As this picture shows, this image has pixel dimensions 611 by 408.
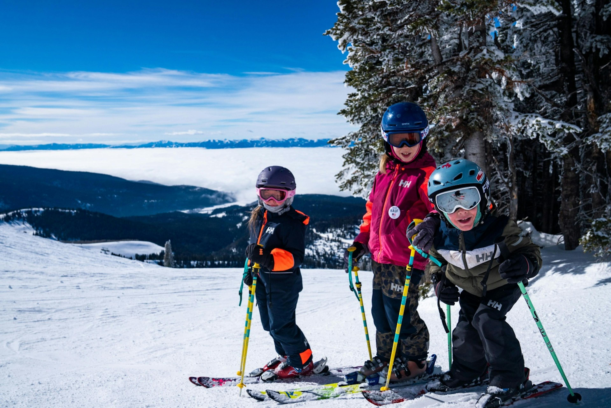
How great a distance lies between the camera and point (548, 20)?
10055 mm

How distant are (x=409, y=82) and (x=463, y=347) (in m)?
7.54

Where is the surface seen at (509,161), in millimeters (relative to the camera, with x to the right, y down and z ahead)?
(5434, -1119, 9586)

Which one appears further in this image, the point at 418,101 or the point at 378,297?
the point at 418,101

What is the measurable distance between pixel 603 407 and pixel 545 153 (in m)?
16.7

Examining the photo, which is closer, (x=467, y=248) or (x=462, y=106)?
(x=467, y=248)

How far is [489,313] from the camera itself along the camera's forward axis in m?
2.83

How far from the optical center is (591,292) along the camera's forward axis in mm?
5887

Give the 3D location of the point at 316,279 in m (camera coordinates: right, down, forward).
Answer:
(0.49, 3.37, 16.06)

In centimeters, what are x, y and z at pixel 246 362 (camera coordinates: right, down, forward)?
(-91, 245, 554)

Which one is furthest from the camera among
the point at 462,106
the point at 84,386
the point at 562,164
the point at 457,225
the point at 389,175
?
the point at 562,164

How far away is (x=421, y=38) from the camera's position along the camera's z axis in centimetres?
916

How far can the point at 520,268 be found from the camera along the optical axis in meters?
2.60

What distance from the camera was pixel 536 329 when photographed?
5.01m

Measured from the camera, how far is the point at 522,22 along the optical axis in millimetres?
11180

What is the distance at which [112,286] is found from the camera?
46.5 ft

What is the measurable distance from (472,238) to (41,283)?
54.0ft

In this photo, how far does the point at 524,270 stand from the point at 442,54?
360 inches

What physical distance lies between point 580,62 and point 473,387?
11.2 meters

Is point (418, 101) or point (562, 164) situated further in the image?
point (562, 164)

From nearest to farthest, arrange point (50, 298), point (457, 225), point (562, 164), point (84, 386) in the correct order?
point (457, 225)
point (84, 386)
point (562, 164)
point (50, 298)

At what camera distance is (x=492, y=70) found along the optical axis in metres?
6.93

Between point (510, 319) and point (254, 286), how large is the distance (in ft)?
13.6
